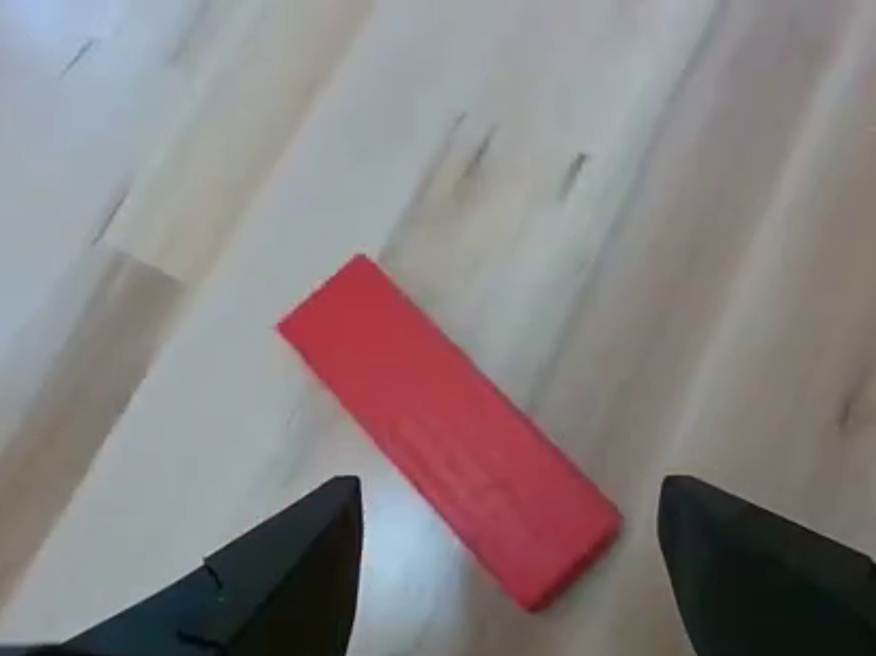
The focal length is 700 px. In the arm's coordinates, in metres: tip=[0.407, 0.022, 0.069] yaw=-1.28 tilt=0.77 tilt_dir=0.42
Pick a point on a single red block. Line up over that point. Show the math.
Single red block: at (444, 454)
Going straight down, the gripper lands at: (519, 563)
Gap right in the picture: about -0.016 m
Gap up in the picture: about 0.024 m
Picture right, in the arm's axes = (cos(yaw), sin(yaw)) = (cos(-1.28), sin(-1.28)) = (0.287, -0.958)
Picture up, in the arm's axes = (-sin(yaw), cos(yaw)) = (0.958, 0.287)
Move = gap right * picture right + gap up * picture up = -0.016 * (0.287, -0.958) + 0.024 * (0.958, 0.287) = (0.018, 0.022) m
New position = tip + move = (0.407, 0.022) + (0.018, 0.022) = (0.425, 0.044) m
Distance to move = sqrt(0.018^2 + 0.022^2) = 0.028 m
Already lined up (within 0.02 m)? 0.028 >= 0.02, so no
